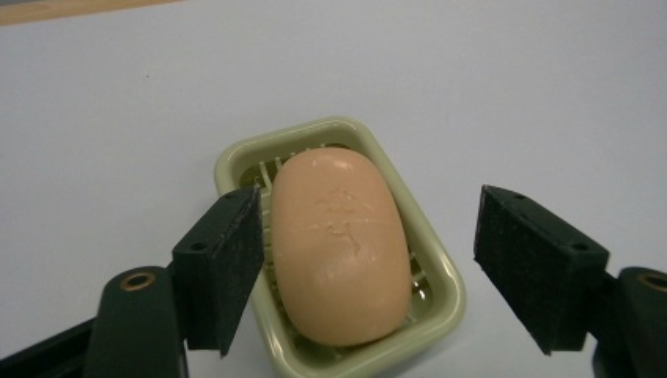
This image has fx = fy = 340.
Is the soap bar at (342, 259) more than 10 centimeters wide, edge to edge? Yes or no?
no

